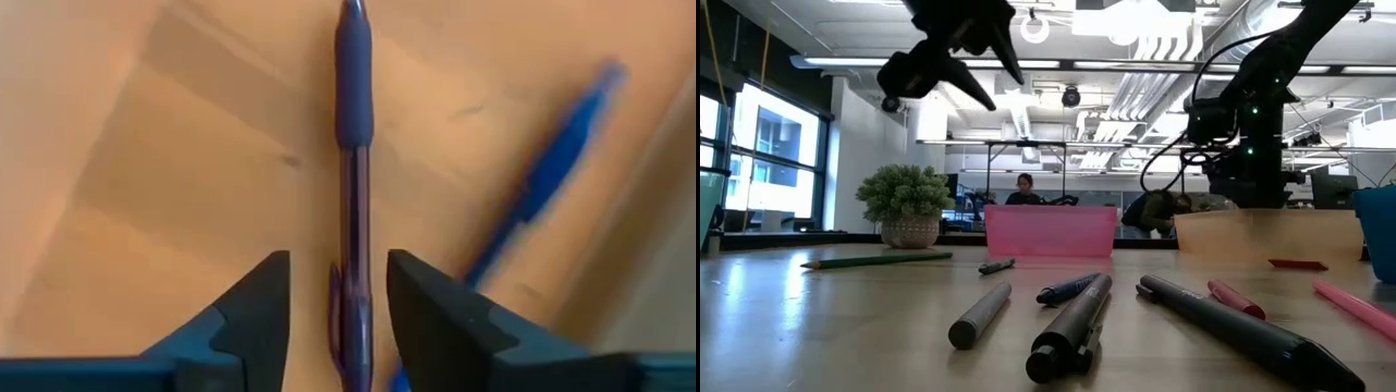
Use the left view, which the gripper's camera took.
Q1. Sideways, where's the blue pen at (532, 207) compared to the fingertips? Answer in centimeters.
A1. 7.0cm right

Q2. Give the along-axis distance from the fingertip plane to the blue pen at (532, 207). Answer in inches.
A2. approx. 1.7in

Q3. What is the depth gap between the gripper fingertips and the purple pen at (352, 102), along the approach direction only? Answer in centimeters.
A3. approx. 2.8cm

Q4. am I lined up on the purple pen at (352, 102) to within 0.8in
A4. nope

